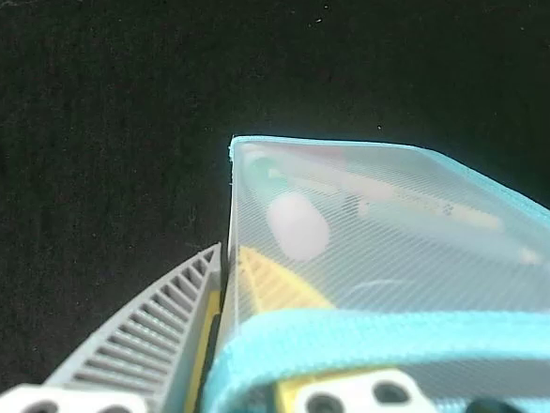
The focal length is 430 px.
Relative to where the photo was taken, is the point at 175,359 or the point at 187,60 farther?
the point at 187,60

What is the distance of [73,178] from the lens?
0.334 m

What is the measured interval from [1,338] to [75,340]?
5.5 centimetres

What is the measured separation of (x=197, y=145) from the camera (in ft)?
1.114

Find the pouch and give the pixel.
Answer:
(393, 241)

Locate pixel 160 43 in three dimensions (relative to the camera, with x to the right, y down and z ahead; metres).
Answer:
(-0.094, -0.133, 0.345)

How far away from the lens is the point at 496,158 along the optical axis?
1.103ft

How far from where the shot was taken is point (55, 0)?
1.135ft

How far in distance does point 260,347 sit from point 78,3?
0.364 meters

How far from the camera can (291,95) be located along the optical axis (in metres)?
0.342

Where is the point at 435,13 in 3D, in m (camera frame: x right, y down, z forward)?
(0.128, -0.154, 0.340)

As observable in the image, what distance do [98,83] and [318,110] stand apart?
17.9 cm

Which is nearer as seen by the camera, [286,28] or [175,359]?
[175,359]

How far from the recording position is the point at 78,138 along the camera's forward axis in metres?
0.337

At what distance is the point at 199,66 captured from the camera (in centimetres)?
34.4

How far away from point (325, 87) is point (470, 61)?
11.7 centimetres

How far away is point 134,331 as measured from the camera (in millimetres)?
94
